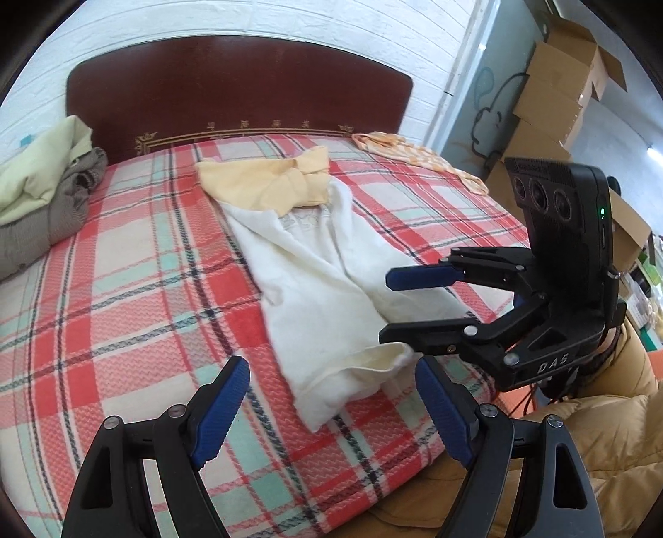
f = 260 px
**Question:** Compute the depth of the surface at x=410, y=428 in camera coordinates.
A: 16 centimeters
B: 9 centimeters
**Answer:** A: 16 centimeters

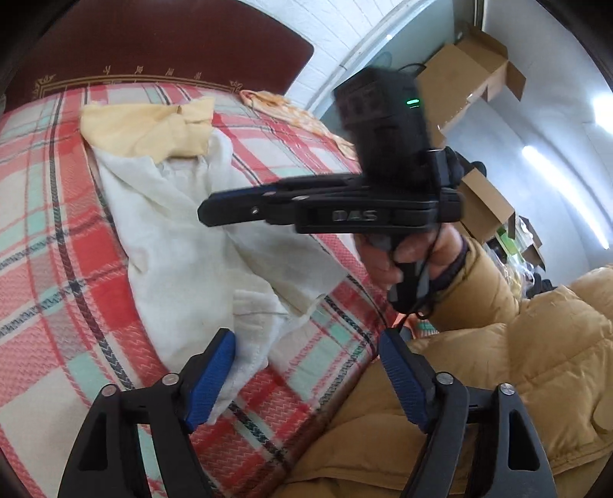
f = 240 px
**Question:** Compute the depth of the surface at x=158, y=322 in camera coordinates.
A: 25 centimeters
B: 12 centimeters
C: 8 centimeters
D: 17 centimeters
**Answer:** B: 12 centimeters

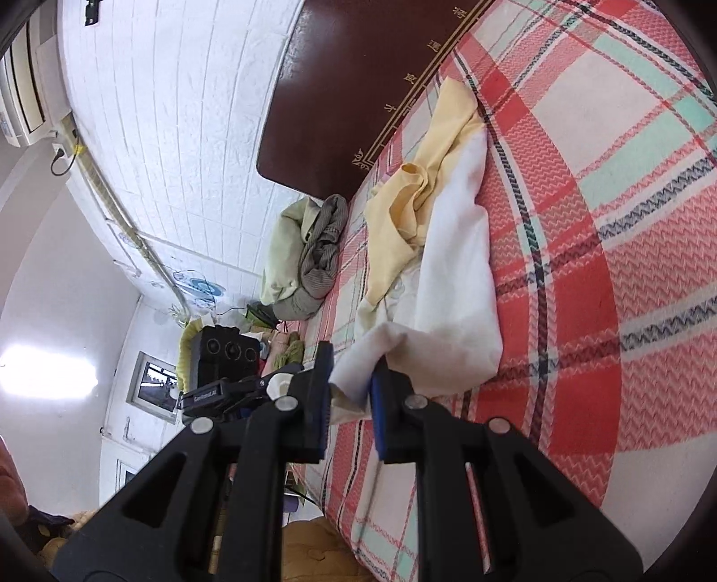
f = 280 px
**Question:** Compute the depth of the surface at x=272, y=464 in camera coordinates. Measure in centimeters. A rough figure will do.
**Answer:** 6 centimeters

